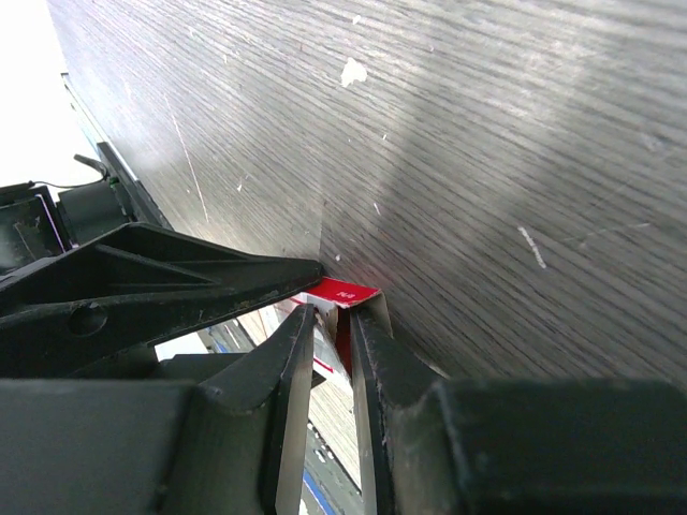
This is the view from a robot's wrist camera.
- distance from camera to pixel <403, 470>, in millimeters?
= 57
- I need to know: is pixel <378, 382> nearer the camera than pixel <150, 256> is? Reply YES or NO.
= YES
- Can you tell how far pixel <443, 41> is from the camera, in millimeters?
= 87
- Measure how much further back pixel <345, 416> is relative to pixel <657, 50>. Use millimeters.
= 138
- Guess how far pixel <450, 57> is from the lens. Use millimeters.
= 87
- Distance from pixel <150, 256> to pixel <450, 57>, in millimeters?
= 130
